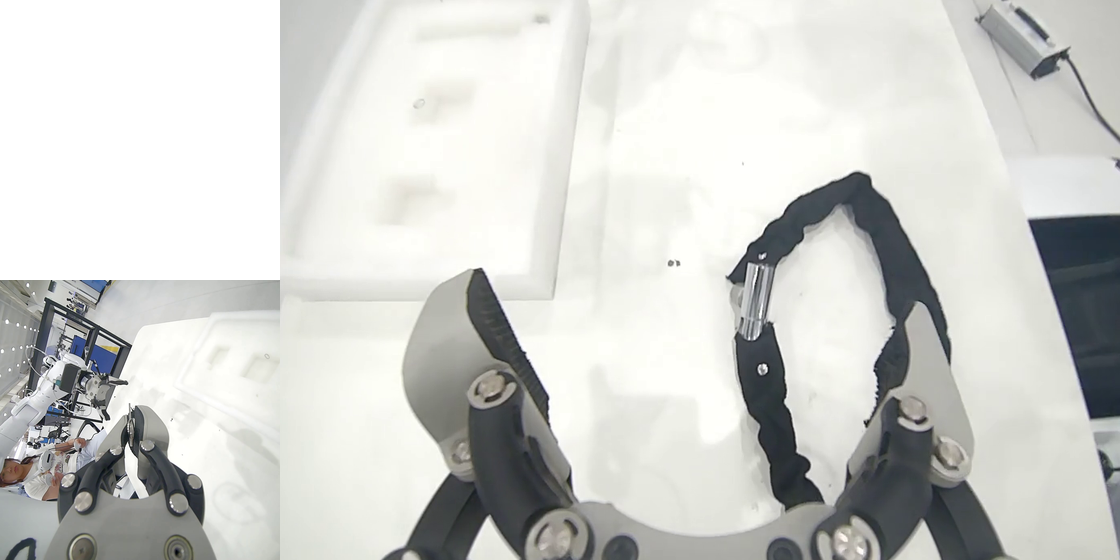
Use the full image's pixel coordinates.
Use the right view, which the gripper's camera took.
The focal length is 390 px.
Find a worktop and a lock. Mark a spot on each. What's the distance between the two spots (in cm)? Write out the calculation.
Worktop: pixel (791, 60), depth ≈ 36.1 cm
Lock: pixel (757, 296), depth ≈ 24.5 cm
Offset in the image plane ≈ 22.5 cm
Depth offset = 36.1 − 24.5 = 11.6 cm
Distance = √(offset in the image plane² + depth offset²) = √(22.5² + 11.6²) = 25.3 cm
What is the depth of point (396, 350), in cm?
26.2
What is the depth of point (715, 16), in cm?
38.1
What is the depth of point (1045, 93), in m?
1.154
